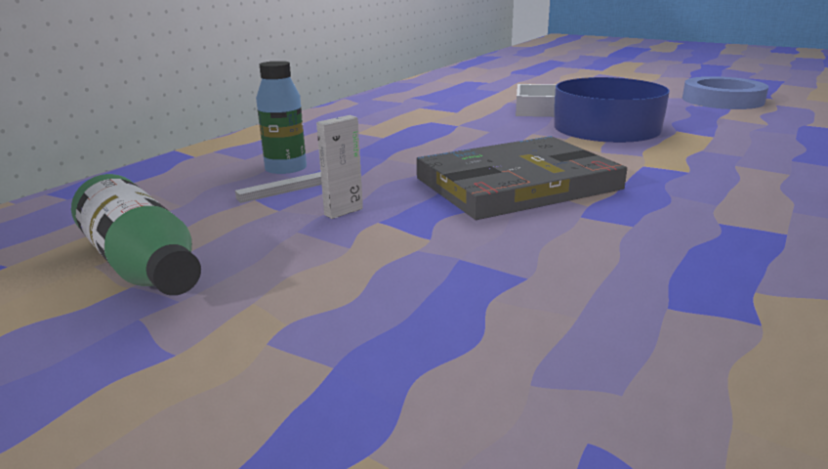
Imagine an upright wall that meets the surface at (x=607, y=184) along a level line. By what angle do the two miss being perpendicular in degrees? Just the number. 90
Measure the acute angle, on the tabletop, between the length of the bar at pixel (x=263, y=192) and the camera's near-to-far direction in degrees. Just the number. 57
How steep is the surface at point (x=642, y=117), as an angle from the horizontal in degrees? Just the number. 88
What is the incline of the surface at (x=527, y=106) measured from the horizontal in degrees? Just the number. 90
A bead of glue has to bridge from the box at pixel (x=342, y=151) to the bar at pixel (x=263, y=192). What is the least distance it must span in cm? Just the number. 6.7
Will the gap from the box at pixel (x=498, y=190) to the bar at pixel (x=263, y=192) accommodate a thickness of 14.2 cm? no
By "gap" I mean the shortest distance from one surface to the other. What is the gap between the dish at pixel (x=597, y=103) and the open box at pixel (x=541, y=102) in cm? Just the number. 0.5
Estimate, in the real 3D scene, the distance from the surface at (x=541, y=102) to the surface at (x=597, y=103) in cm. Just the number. 12.7
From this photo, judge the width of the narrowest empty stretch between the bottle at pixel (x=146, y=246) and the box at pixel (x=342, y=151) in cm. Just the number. 12.3
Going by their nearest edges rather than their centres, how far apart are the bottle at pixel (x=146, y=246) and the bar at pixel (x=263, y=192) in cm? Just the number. 8.4
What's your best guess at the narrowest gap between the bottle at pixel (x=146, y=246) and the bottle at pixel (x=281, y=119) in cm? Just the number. 15.4
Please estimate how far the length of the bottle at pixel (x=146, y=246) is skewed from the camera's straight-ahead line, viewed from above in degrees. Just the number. 40
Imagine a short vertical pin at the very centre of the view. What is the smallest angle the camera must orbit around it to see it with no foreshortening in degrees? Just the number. 25
